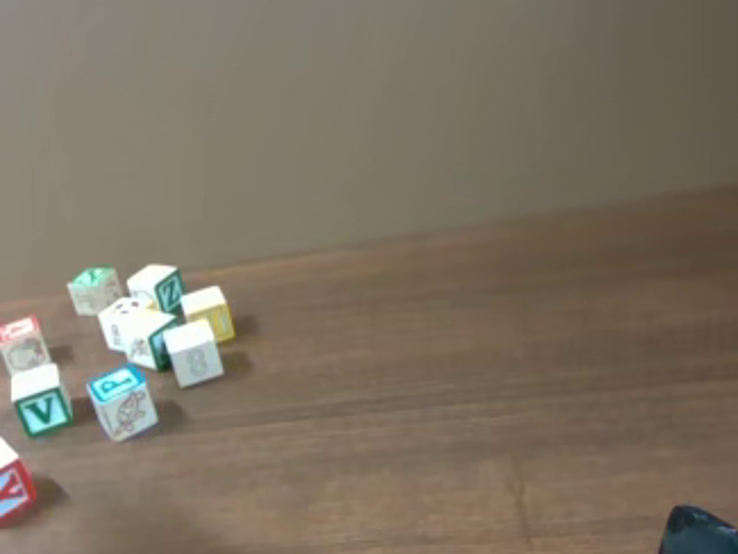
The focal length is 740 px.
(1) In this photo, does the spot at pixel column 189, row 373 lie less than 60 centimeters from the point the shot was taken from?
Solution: Yes.
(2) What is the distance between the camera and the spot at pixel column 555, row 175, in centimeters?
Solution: 62.4 centimeters.
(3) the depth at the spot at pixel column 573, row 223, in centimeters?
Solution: 61.2 centimeters.
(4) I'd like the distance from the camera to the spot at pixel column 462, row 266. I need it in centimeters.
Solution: 57.2 centimeters.
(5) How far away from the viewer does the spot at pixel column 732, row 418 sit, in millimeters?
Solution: 378 millimeters.
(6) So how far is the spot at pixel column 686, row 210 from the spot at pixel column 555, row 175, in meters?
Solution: 0.104 meters.
